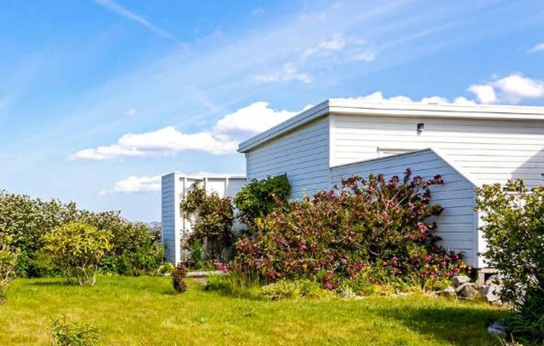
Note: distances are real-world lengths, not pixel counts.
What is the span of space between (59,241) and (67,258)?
0.50 metres

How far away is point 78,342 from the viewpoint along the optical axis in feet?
20.8

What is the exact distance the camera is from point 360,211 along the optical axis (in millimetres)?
12758

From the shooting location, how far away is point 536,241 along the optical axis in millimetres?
7727

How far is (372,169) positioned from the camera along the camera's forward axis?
1411 cm

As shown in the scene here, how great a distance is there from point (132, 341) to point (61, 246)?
670 centimetres

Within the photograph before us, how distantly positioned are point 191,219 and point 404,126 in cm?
659

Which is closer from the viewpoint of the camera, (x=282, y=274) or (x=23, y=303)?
(x=23, y=303)

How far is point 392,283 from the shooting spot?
11.9 m

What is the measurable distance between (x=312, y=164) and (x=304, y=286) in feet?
16.0

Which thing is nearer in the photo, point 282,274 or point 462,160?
point 282,274

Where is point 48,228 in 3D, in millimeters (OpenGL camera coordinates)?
(-6297, -1541, -15653)

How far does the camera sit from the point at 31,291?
11965 mm

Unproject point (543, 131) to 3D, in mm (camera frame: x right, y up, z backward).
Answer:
(6344, 871, -16953)

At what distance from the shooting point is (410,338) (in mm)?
7774

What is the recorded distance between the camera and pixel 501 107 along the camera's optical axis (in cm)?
1603

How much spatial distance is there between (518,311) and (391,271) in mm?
4071

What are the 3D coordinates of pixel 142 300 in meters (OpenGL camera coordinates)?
(-2.53, -2.50, -11.12)

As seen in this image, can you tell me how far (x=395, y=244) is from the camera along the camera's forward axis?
12581 mm

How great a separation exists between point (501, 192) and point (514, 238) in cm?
71

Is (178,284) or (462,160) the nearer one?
(178,284)

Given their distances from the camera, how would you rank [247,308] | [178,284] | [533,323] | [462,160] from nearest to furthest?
1. [533,323]
2. [247,308]
3. [178,284]
4. [462,160]

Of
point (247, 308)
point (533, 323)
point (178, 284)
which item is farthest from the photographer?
point (178, 284)
